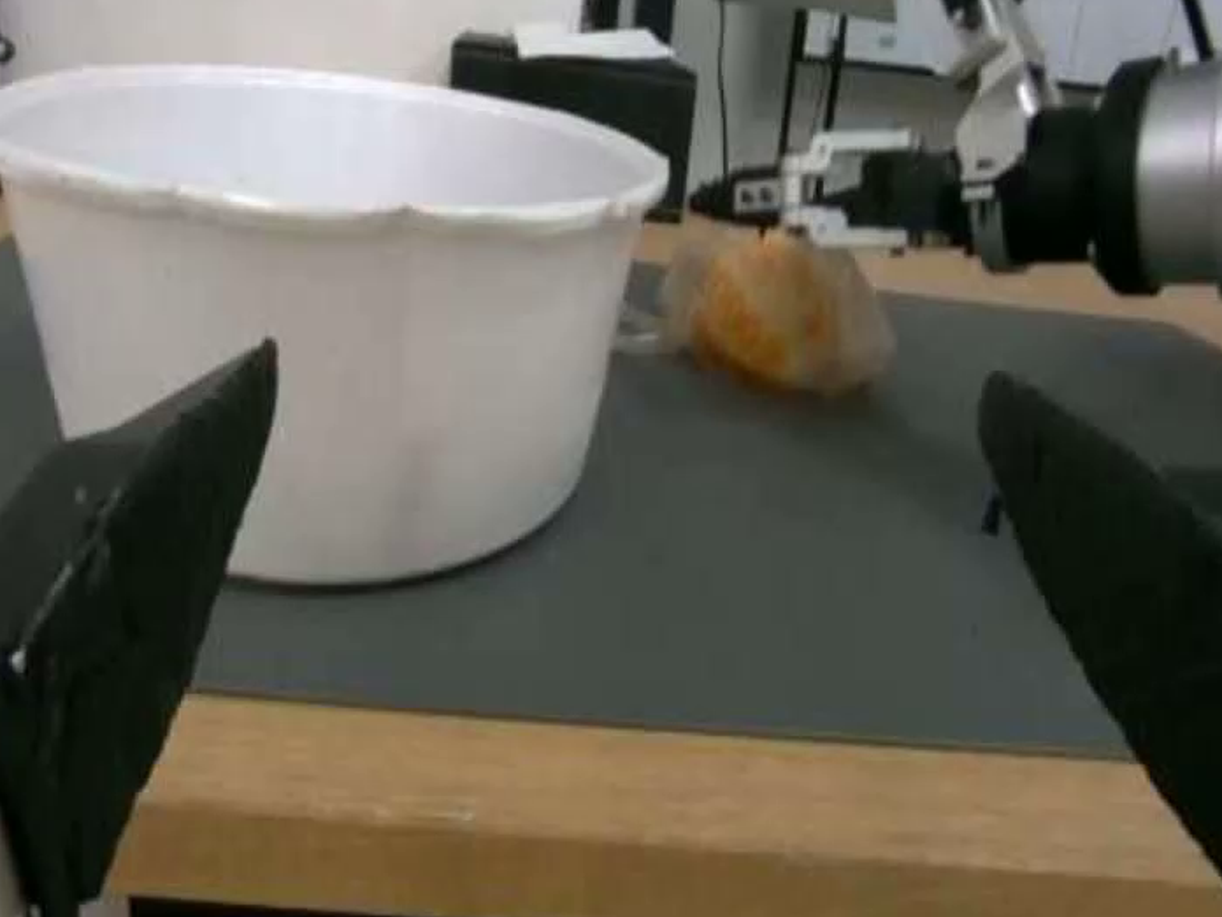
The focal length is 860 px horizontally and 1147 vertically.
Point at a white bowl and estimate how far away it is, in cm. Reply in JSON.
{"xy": [429, 246], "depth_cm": 21.6}
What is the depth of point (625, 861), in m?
0.209
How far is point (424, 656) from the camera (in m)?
0.243
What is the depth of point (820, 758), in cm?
23.2
